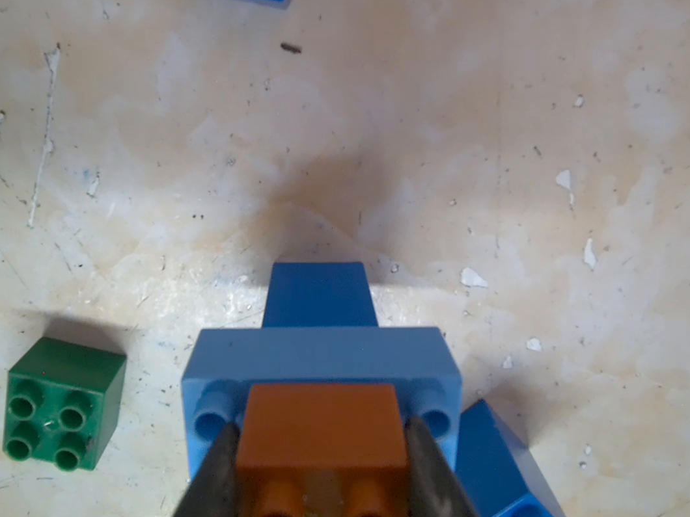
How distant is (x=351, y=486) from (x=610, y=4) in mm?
142

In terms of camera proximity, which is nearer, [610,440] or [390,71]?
[390,71]

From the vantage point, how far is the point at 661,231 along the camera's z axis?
0.520 ft

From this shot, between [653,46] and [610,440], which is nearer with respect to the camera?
[653,46]

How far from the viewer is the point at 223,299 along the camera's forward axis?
0.518 ft

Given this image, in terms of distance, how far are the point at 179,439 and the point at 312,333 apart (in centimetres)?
10.0

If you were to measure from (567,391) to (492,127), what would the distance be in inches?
4.02

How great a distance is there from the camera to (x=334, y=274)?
14.8 centimetres

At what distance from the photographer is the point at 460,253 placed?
15.7cm

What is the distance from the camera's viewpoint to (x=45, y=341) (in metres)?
0.16

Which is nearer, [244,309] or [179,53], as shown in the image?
[179,53]

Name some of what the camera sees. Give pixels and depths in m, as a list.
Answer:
- orange-brown brick [319,449]: 0.085 m
- light blue brick [316,363]: 0.104 m

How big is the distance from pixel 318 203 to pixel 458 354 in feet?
0.25

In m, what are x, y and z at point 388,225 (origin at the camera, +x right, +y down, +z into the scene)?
(0.014, -0.011, 0.151)

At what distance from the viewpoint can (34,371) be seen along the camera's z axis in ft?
0.48

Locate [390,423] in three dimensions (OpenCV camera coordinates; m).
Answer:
(0.008, 0.029, 0.091)

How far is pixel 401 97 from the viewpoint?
0.444ft

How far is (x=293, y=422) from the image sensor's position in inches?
3.52
